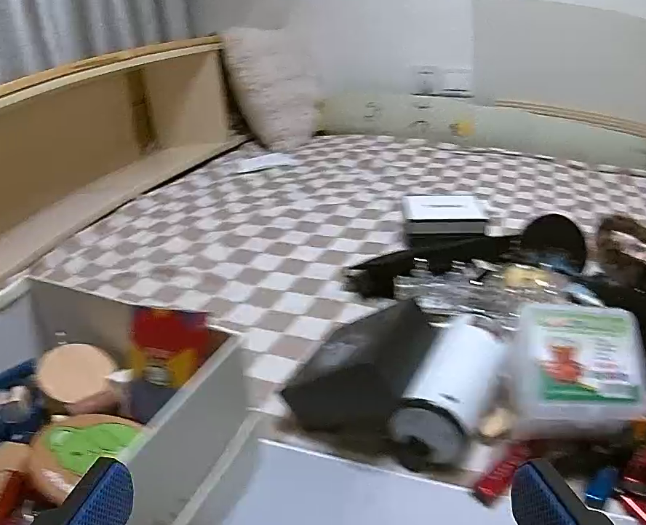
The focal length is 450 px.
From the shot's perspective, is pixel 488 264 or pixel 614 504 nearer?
pixel 614 504

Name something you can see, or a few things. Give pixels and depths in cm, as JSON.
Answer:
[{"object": "white open box", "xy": [190, 415], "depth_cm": 23.7}, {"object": "black box", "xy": [357, 375], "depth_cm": 30.1}, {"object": "green label", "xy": [579, 368], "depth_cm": 27.0}, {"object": "black-and-white box", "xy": [444, 215], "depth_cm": 60.1}, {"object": "white cylinder", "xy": [448, 397], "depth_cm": 29.3}]

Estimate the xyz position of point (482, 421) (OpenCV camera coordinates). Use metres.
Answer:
(0.129, 0.124, 0.326)

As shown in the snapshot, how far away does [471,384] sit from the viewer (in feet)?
1.010

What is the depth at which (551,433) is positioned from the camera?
10.98 inches

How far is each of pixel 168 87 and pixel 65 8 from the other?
375 mm

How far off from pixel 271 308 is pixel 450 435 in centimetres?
28.8

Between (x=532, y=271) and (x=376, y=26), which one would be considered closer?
(x=532, y=271)

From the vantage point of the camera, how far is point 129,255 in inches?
25.27

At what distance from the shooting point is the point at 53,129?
2.874 feet

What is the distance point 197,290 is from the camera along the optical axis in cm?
56.4

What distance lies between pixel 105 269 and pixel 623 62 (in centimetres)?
126.6

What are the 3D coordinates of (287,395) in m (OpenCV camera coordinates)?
(-0.028, 0.105, 0.345)

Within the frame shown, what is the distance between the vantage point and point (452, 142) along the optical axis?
1.069 metres

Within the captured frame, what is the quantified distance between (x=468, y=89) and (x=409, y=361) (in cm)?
104.3

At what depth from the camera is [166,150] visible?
1178 millimetres

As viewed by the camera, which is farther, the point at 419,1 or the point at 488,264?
the point at 419,1

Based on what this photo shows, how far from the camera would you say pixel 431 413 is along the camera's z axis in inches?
11.36
